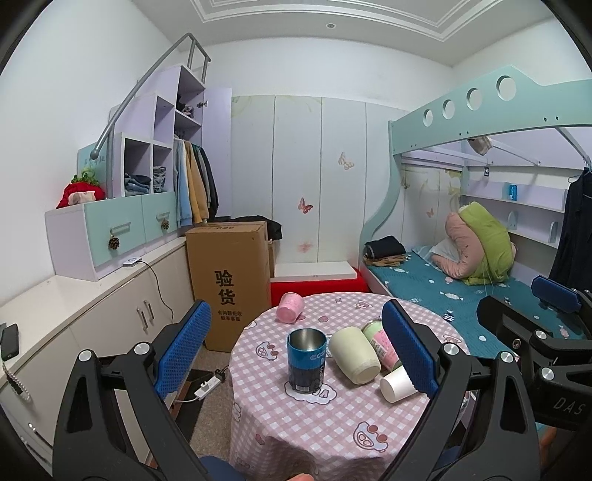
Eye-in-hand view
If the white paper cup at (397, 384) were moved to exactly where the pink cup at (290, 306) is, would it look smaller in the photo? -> Yes
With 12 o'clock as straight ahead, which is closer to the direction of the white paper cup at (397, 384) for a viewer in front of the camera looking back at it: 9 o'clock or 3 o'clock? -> 9 o'clock
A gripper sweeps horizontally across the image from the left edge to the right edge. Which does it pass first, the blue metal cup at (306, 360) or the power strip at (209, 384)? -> The power strip
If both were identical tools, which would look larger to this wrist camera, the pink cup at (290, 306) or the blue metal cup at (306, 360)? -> The blue metal cup
